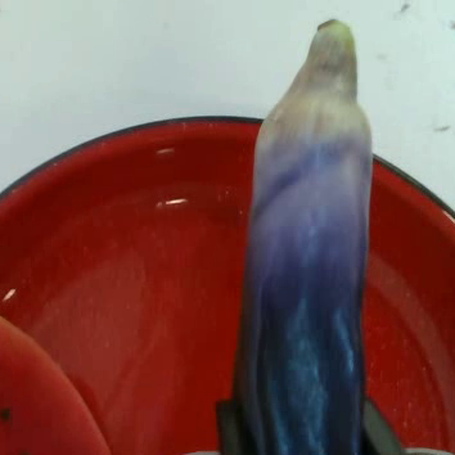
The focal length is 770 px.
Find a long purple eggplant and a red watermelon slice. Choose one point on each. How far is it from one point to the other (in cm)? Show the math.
Long purple eggplant: at (310, 296), depth ≈ 15.3 cm
Red watermelon slice: at (1, 437), depth ≈ 25.9 cm
Offset in the image plane ≈ 9.3 cm
Depth offset = 25.9 - 15.3 = 10.6 cm
Total distance = √(offset in the image plane² + depth offset²) = √(9.3² + 10.6²) = 14.1 cm
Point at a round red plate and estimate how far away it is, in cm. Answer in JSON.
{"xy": [156, 256], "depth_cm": 33.5}
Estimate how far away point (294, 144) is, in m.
0.159
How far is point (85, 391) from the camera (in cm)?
32.5
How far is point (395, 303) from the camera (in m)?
0.311
